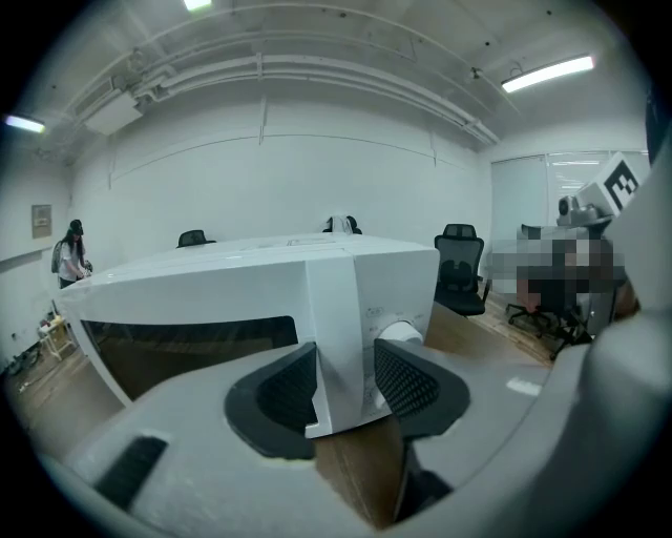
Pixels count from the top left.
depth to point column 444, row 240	1.54m
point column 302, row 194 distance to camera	1.68m
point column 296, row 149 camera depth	1.54m
